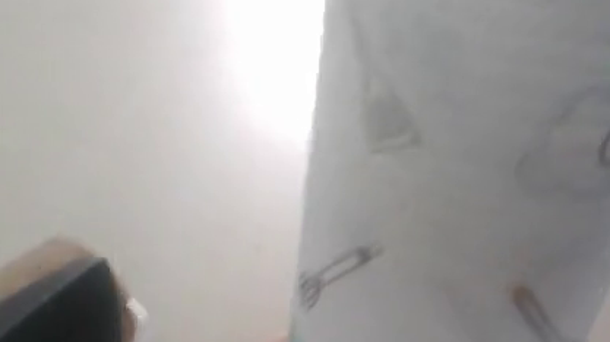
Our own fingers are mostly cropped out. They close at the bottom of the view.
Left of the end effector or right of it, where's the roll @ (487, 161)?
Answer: right
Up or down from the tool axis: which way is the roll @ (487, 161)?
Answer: up
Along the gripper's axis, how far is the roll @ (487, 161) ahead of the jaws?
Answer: about 1.8 cm
